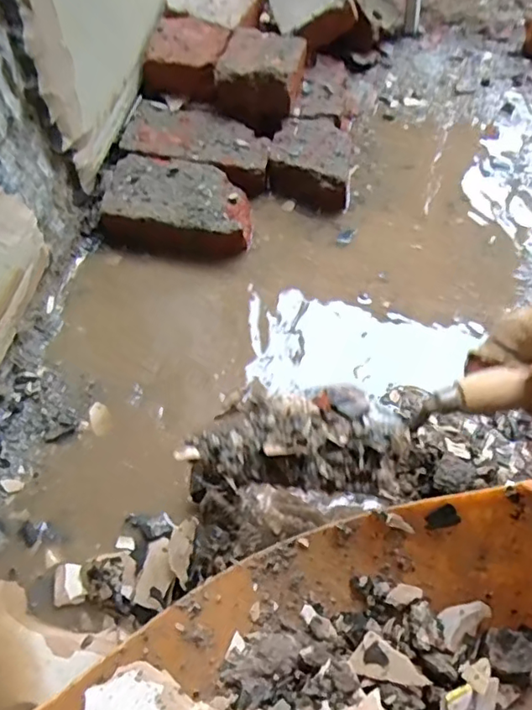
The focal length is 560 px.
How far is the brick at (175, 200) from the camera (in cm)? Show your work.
Endpoints: (103, 195), (251, 219)
Real span ≈ 18.8 cm
Span in the image = sqrt((251 - 103)^2 + (219 - 195)^2) = 150 px
Distance from the camera = focal length * real span / span in the image = 560 * 18.8 / 150 = 70.2 cm
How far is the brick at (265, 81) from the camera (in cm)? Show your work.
Endpoints: (275, 33), (256, 132)
Real span ≈ 13.7 cm
Span in the image = sqrt((275 - 256)^2 + (132 - 33)^2) = 101 px
Distance from the camera = focal length * real span / span in the image = 560 * 13.7 / 101 = 76.0 cm
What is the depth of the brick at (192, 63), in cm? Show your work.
Endpoints: (194, 17), (172, 94)
Real span ≈ 11.2 cm
Span in the image = sqrt((194 - 172)^2 + (94 - 17)^2) = 80 px
Distance from the camera = focal length * real span / span in the image = 560 * 11.2 / 80 = 78.4 cm
